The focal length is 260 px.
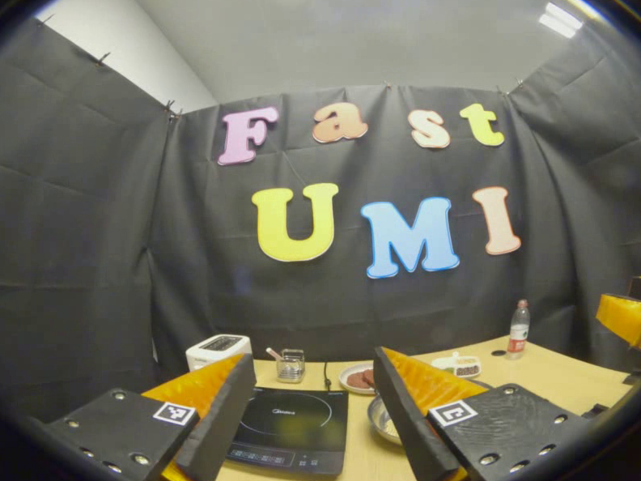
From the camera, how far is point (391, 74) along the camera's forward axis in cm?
213.7

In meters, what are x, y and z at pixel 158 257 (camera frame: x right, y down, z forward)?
(-0.740, 0.101, 1.018)

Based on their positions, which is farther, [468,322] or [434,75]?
[434,75]

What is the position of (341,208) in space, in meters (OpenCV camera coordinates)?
(0.083, -0.145, 1.026)

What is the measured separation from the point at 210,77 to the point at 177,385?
3.179m

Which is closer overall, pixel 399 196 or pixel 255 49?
pixel 399 196

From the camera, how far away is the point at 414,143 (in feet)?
3.465

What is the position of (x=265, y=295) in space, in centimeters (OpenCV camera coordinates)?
(-21.5, 24.7, 98.9)

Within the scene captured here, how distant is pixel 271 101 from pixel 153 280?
1.197 metres

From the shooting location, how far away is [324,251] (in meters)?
0.996

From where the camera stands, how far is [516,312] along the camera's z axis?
65.5 cm

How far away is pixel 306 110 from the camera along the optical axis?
1163 millimetres

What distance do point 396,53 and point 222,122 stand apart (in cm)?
199.3

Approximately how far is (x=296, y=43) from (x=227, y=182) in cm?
199.3

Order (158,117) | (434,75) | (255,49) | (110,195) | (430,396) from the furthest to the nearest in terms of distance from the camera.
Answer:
(434,75) → (255,49) → (158,117) → (110,195) → (430,396)

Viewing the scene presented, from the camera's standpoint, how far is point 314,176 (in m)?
1.065

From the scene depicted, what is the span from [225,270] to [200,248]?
16.3 centimetres

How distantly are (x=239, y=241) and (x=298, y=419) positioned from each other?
0.789 metres

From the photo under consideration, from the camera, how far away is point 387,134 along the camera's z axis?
1084 mm

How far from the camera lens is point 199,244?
1033 millimetres

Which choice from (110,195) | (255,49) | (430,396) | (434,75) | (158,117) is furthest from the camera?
(434,75)

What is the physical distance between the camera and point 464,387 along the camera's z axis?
8.8cm

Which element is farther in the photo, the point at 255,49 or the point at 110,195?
the point at 255,49
